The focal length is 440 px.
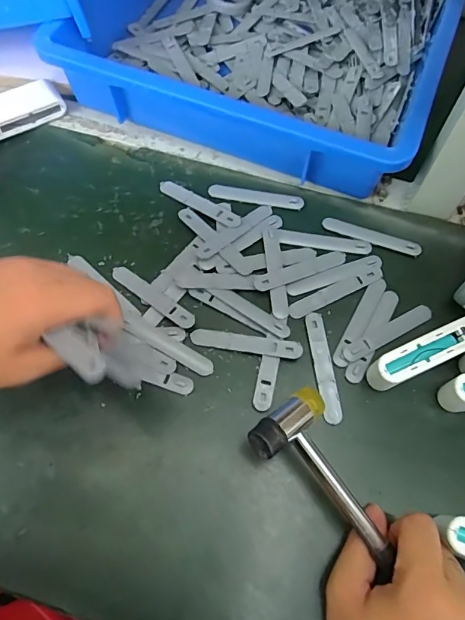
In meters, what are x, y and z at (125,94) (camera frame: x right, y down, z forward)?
(-0.105, -0.212, 0.437)

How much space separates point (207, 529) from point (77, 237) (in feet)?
0.955

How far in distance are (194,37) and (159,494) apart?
50.2cm

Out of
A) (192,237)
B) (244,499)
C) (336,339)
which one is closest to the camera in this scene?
(244,499)

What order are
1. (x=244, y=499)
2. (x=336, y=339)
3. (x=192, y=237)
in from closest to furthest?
(x=244, y=499) < (x=336, y=339) < (x=192, y=237)

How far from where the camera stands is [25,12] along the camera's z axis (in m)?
0.436

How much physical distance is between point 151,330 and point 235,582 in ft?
0.672

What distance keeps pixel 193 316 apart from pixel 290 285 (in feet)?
0.310

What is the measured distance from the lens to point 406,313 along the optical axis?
39.9 cm

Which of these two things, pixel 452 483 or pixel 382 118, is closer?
pixel 452 483

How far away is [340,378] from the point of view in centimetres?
37.5

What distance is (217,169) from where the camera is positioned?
466mm

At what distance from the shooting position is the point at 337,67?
19.10 inches

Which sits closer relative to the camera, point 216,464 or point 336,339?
point 216,464

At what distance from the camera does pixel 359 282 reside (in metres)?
0.412

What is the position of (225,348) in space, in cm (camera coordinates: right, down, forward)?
(-0.7, 3.3, 38.6)

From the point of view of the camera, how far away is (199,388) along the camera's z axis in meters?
0.372

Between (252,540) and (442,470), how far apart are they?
15.8 centimetres

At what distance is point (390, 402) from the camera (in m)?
0.370

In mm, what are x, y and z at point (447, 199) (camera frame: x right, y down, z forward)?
(203, -104, 418)

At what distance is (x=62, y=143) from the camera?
0.487m

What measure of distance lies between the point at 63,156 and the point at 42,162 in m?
0.023
